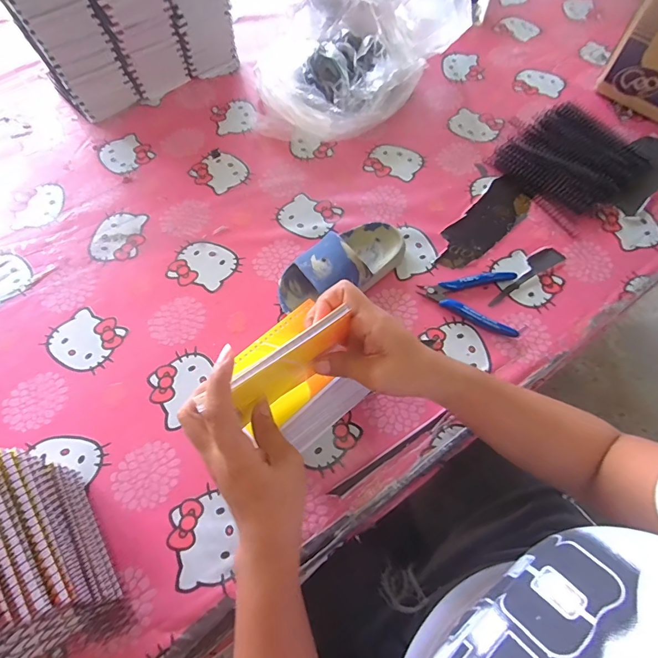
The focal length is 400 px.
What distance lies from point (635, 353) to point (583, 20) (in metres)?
1.072

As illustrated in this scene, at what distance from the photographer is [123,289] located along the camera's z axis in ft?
1.649

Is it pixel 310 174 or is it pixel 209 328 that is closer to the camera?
pixel 209 328

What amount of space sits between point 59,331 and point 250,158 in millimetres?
356

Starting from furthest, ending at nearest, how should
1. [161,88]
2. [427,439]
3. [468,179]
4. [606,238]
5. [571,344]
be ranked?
[161,88]
[468,179]
[606,238]
[571,344]
[427,439]

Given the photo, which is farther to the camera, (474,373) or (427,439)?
(427,439)

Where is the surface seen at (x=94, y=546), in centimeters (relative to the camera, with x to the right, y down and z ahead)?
(-20.8, 19.3, 35.4)

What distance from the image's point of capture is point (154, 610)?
13.87 inches

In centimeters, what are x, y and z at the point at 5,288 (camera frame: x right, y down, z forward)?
(-41.0, -5.1, 50.7)

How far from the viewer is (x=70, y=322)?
0.483 metres

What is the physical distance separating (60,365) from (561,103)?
0.808 metres

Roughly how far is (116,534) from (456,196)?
0.580 metres

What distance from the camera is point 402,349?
308mm

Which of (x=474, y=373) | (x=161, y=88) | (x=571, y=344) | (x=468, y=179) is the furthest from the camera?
(x=161, y=88)

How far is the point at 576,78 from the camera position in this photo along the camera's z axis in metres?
0.693

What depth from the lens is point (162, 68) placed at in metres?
0.645

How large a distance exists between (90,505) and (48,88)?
699 mm

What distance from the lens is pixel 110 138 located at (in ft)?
2.070

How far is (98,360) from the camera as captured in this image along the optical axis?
0.460m

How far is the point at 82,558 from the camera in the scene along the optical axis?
1.080ft

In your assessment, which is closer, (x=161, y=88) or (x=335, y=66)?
(x=335, y=66)

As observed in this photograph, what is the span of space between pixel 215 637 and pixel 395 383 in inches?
10.59

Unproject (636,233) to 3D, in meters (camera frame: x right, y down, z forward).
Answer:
(0.412, -0.128, 0.535)
